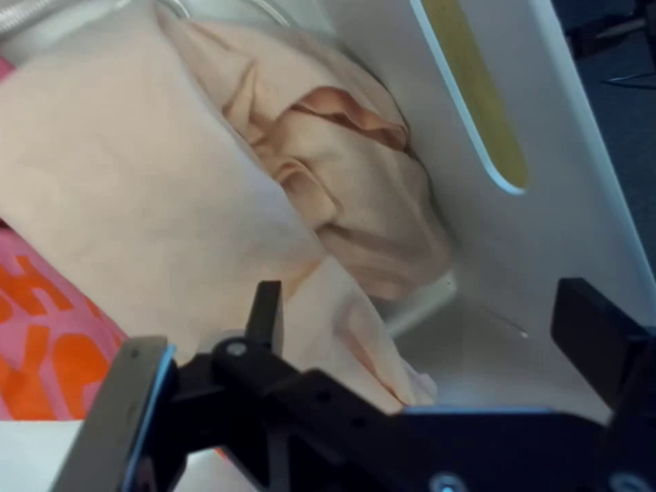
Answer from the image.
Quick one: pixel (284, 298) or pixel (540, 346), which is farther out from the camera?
Pixel (540, 346).
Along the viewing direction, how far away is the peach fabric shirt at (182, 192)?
21.1 centimetres.
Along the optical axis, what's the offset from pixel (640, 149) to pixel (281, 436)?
-109.2 centimetres.
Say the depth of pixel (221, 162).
21.1 centimetres.
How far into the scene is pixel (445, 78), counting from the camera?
21.3 centimetres.
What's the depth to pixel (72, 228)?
20.9 centimetres.
